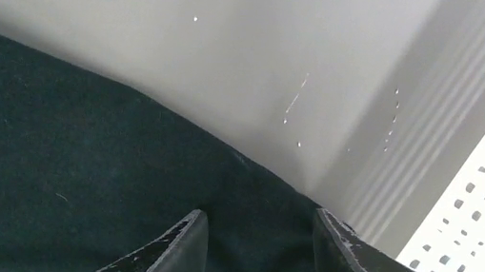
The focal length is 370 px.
### lateral offset of the black cloth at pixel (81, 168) from the gripper fingers?
Left by 5.9 cm

